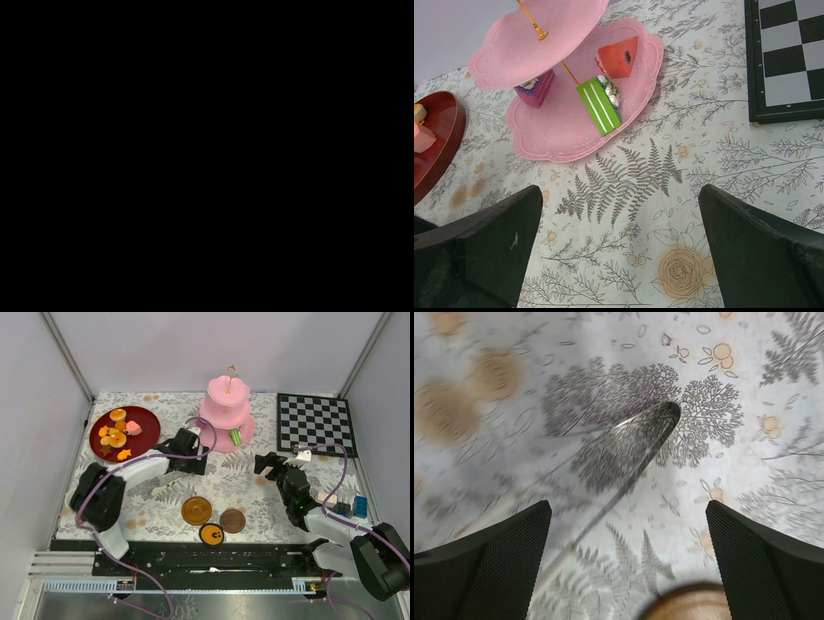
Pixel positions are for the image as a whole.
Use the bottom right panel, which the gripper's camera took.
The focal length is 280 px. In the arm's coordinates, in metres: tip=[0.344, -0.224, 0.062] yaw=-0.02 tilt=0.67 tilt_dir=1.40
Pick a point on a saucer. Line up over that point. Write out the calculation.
Saucer: at (684, 606)
Going straight down, the gripper lands at: (623, 483)
Offset right in the image ≈ 0.048 m
Offset up in the image ≈ -0.100 m
Image right, in the arm's axes = (cos(yaw), sin(yaw)) = (cos(-0.02), sin(-0.02)) = (1.000, -0.020)
Image up, in the arm's axes = (-sin(yaw), cos(yaw)) = (0.020, 1.000)
Move = offset right × image right + offset up × image up = 0.048 × (1.000, -0.020) + (-0.100) × (0.020, 1.000) = (0.046, -0.101) m
New position = tip + move = (0.344, -0.224) + (0.046, -0.101) = (0.390, -0.325) m
Length of the move = √(0.046² + (-0.101)²) = 0.111 m
Already lined up (within 0.02 m)? 0.111 ≥ 0.02, so no
